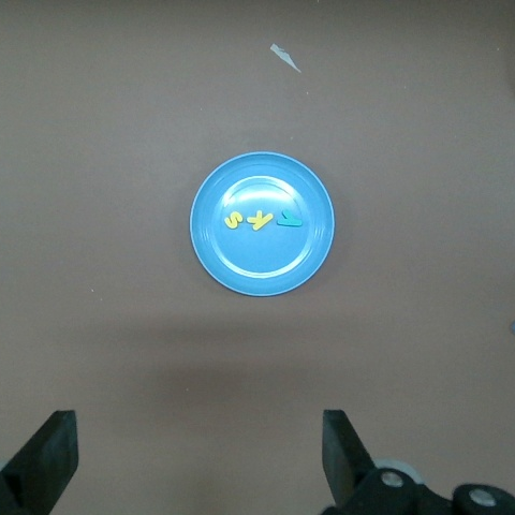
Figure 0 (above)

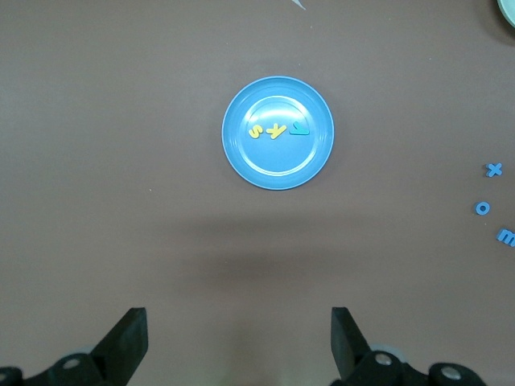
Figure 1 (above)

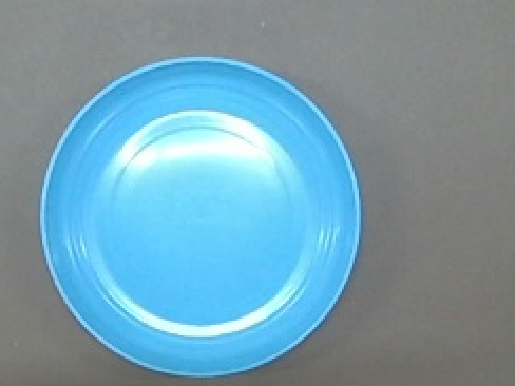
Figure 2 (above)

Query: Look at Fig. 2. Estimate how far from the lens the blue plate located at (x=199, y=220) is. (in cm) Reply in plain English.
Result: The camera sees the blue plate located at (x=199, y=220) at a depth of 52.3 cm.
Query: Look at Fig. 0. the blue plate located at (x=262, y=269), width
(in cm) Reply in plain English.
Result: To fit around the blue plate located at (x=262, y=269), the fingers should spread 19.7 cm.
